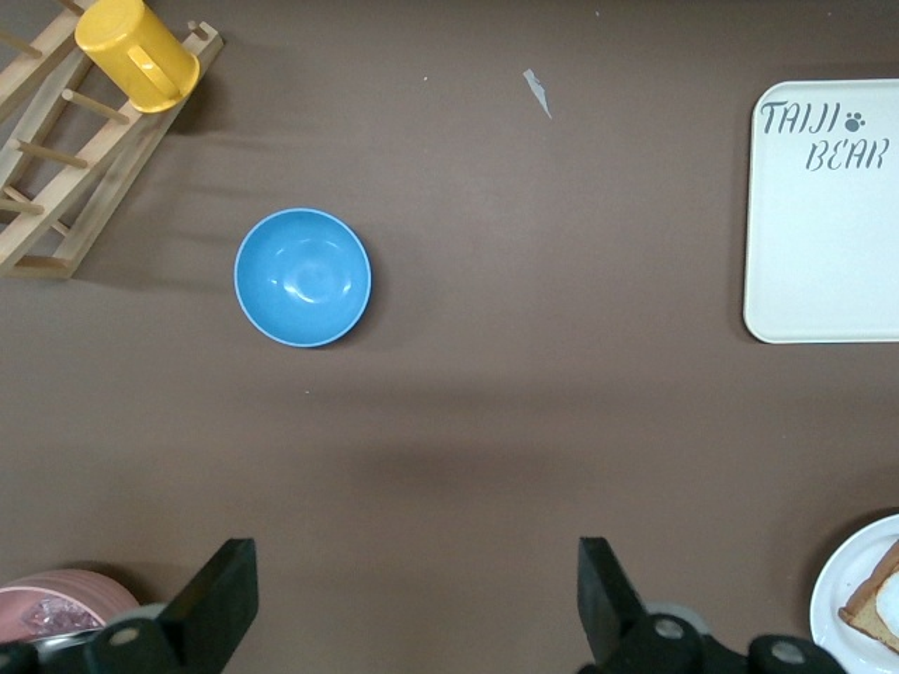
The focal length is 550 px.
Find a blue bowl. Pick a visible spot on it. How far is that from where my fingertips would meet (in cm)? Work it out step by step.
Where the fingertips would meet: at (419, 548), depth ≈ 16.4 cm
Blue bowl: at (301, 267), depth ≈ 56.9 cm
Ahead = object depth − fingertip depth = 56.9 − 16.4 = 40.5 cm
Right of the fingertips ≈ -14.9 cm
Down from the fingertips ≈ -14.1 cm
Total distance = √(ahead² + right² + down²) = √(40.5² + (-14.9)² + (-14.1)²) = 45.4 cm
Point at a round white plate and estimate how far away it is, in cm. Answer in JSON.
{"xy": [832, 590], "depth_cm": 59.1}
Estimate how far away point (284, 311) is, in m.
0.567
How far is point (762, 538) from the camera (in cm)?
60.4
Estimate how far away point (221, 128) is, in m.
0.568
